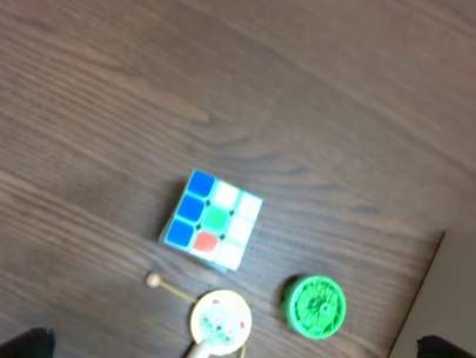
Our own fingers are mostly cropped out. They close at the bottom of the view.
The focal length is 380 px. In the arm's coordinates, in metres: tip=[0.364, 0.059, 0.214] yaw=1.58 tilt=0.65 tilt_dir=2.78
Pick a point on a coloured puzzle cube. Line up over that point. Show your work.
Coloured puzzle cube: pixel (213, 219)
Spot straight below the gripper: (162, 291)
Offset right in the image ≈ 0.028 m
Offset up in the image ≈ 0.053 m
Image right, in the arm's axes = (cos(yaw), sin(yaw)) = (cos(1.58), sin(1.58)) = (-0.009, 1.000)
Image up, in the arm's axes = (-sin(yaw), cos(yaw)) = (-1.000, -0.009)
Move = offset right × image right + offset up × image up = 0.028 × (-0.009, 1.000) + 0.053 × (-1.000, -0.009) = (-0.053, 0.028) m
Target = tip + move = (0.364, 0.059) + (-0.053, 0.028) = (0.311, 0.087) m
Distance to move = √((-0.053)² + 0.028²) = 0.060 m
Lined up before the move (within 0.02 m)? 0.060 ≥ 0.02, so no
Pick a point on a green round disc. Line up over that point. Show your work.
Green round disc: pixel (314, 305)
Spot straight below the gripper: (162, 291)
Offset right in the image ≈ 0.123 m
Offset up in the image ≈ -0.011 m
Image right, in the arm's axes = (cos(yaw), sin(yaw)) = (cos(1.58), sin(1.58)) = (-0.009, 1.000)
Image up, in the arm's axes = (-sin(yaw), cos(yaw)) = (-1.000, -0.009)
Move = offset right × image right + offset up × image up = 0.123 × (-0.009, 1.000) + (-0.011) × (-1.000, -0.009) = (0.010, 0.123) m
Target = tip + move = (0.364, 0.059) + (0.010, 0.123) = (0.374, 0.182) m
Distance to move = √(0.010² + 0.123²) = 0.123 m
Lined up before the move (within 0.02 m)? 0.123 ≥ 0.02, so no
